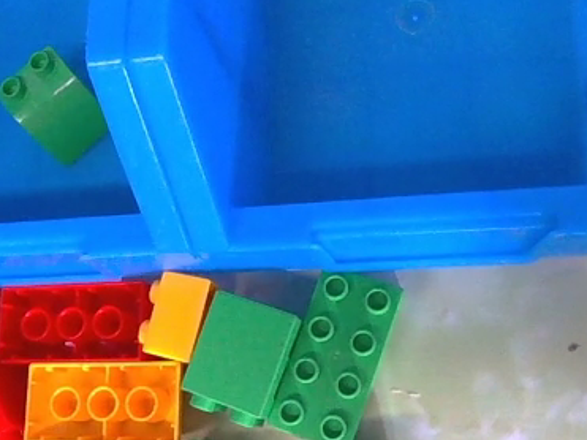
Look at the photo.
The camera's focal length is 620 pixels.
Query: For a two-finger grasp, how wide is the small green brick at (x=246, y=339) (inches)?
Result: 1.3 in
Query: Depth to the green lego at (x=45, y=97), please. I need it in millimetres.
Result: 257 mm
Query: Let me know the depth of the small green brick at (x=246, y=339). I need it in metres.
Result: 0.220 m
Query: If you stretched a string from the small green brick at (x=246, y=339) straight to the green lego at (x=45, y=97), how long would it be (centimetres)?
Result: 13.7 cm
